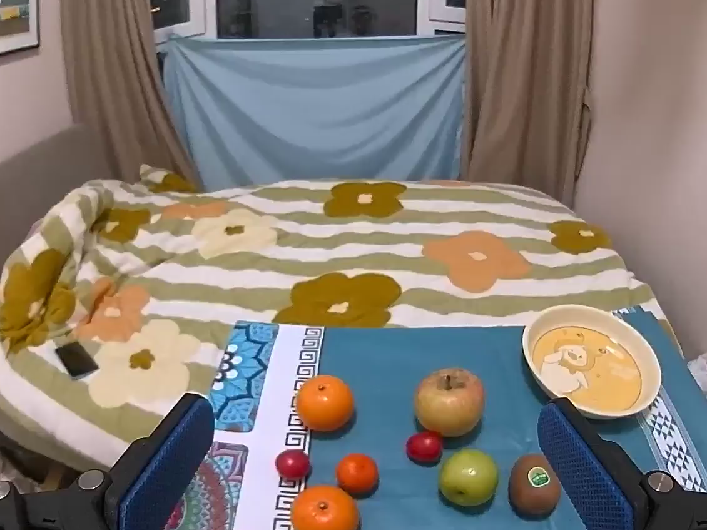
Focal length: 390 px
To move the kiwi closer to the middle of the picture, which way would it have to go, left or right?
Left
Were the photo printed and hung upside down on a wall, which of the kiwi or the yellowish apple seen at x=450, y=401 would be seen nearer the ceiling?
The kiwi
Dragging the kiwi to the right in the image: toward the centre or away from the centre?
Away from the centre
